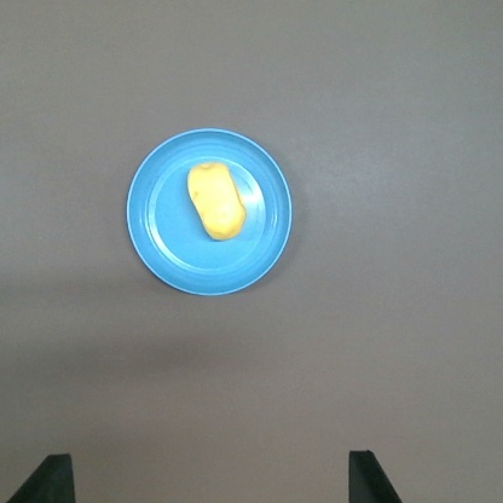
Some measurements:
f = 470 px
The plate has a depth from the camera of 573 mm.
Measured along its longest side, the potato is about 91 mm.
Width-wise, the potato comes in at 51 mm.
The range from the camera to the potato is 528 mm.
